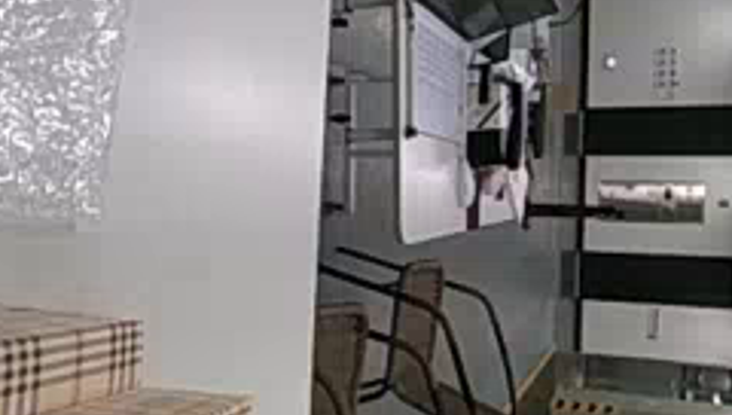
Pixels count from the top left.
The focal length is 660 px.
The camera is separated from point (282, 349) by 626mm.
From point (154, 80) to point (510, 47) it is 1194mm.
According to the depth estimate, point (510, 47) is 1522mm from the camera.
